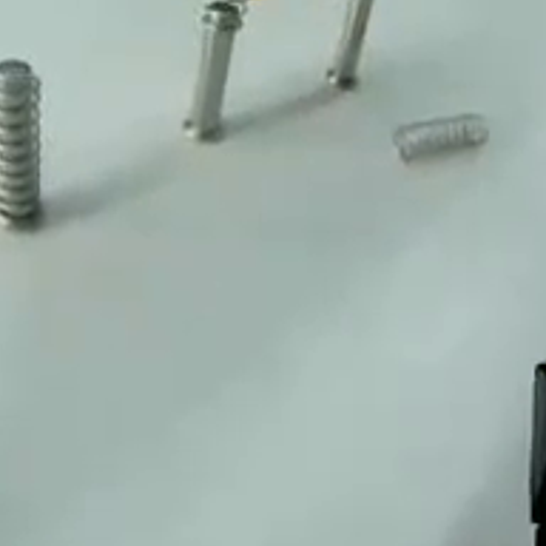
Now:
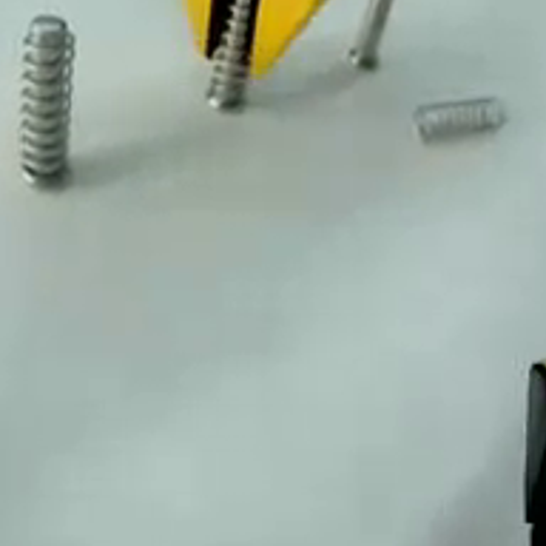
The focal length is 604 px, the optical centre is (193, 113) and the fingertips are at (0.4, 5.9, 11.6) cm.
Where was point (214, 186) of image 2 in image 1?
[196, 214]
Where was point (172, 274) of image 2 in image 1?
[152, 309]
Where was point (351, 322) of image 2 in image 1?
[338, 349]
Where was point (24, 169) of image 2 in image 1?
out of view
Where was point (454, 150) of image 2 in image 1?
[437, 168]
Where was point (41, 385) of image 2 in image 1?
[28, 419]
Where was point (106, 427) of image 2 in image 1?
[95, 460]
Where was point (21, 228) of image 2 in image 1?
[1, 265]
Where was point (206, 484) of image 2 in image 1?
[198, 513]
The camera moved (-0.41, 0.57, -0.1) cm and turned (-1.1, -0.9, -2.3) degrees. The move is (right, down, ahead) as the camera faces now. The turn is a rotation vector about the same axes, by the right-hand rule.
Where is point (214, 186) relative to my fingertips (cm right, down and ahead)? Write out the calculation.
In image 1: (196, 214)
Lens distortion: too large to triangulate
Depth by eye ≈ 21.6 cm
Right of the camera = (x - centre x) × depth / focal length = (214 - 193) × 21.6 / 604 = 0.8 cm
Down from the camera = (y - centre y) × depth / focal length = (186 - 113) × 21.6 / 604 = 2.6 cm
From the fingertips = (right, down, depth) - fingertips = (0.8, 2.6, 21.6) - (0.4, 5.9, 11.6) = (0.4, -3.3, 10.0) cm
Between the fingers? no
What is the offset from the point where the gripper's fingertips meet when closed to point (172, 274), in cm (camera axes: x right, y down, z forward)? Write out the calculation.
In image 1: (152, 309)
Lens distortion: too large to triangulate
Depth by eye ≈ 17.9 cm
Right of the camera ≈ -0.7 cm
Down from the camera ≈ 4.9 cm
From the fingertips = (right, down, depth) - fingertips = (-0.7, 4.9, 17.9) - (0.4, 5.9, 11.6) = (-1.1, -1.0, 6.3) cm
Between the fingers? no
